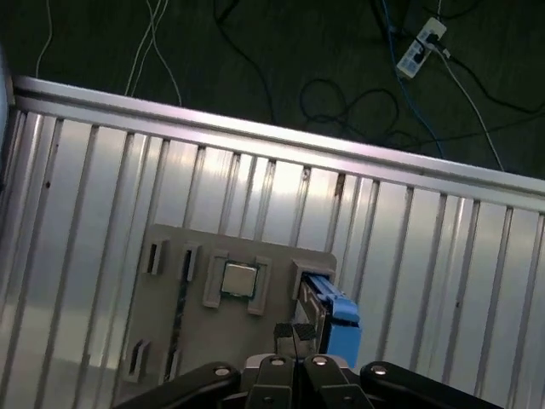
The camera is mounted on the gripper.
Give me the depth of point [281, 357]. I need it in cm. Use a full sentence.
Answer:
Along the camera's viewing axis, point [281, 357] is 12.3 cm out.
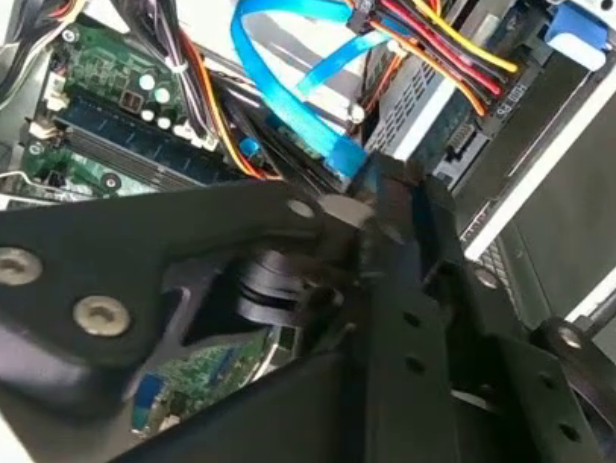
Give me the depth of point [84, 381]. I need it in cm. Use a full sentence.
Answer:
Along the camera's viewing axis, point [84, 381] is 6.7 cm out.
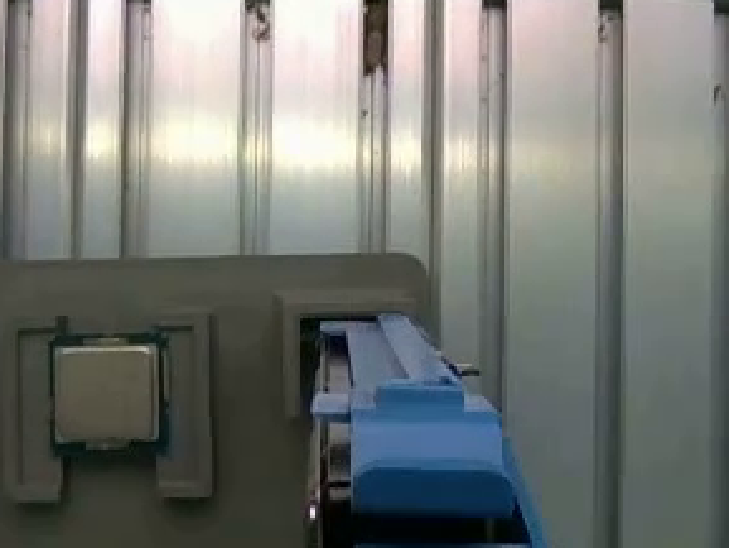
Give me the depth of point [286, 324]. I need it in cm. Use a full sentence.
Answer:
Along the camera's viewing axis, point [286, 324] is 31.0 cm out.
